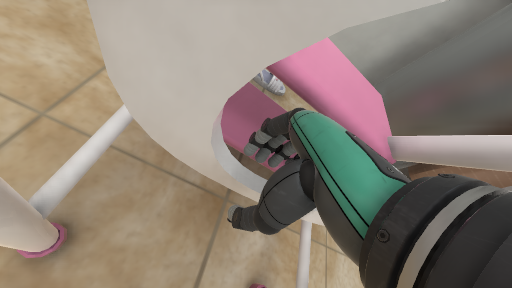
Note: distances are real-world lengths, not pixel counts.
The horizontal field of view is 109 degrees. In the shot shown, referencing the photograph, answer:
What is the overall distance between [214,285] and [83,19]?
20.73 inches

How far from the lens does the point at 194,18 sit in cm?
6.1

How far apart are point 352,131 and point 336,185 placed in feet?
0.571

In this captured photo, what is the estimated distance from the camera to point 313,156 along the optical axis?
0.097 meters

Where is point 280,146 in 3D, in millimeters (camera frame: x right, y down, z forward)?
(29, 3, 215)

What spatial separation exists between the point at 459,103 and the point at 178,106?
60.4 cm

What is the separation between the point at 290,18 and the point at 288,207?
0.085 meters

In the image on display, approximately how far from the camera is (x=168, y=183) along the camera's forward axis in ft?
1.044

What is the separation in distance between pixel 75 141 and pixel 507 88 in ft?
2.575

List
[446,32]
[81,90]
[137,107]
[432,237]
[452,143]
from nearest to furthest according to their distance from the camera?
[432,237]
[137,107]
[452,143]
[81,90]
[446,32]

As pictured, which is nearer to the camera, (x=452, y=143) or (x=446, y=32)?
(x=452, y=143)

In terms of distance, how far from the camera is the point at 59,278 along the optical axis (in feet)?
0.700

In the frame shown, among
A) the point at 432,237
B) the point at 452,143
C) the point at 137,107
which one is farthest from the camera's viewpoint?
the point at 452,143

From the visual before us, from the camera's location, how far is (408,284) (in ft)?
0.160

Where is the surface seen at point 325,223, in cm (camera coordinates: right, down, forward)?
(3.1, 3.5, 8.2)

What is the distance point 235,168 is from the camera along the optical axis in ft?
0.628

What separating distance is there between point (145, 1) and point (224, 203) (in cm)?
34.4

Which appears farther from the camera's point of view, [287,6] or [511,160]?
[511,160]

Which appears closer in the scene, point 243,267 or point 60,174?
point 60,174

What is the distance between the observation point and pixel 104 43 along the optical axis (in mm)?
83

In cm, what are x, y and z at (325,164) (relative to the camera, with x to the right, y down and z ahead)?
(3.3, 1.0, 8.8)

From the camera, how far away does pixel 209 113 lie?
104 mm

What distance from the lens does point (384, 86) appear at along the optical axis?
548 mm
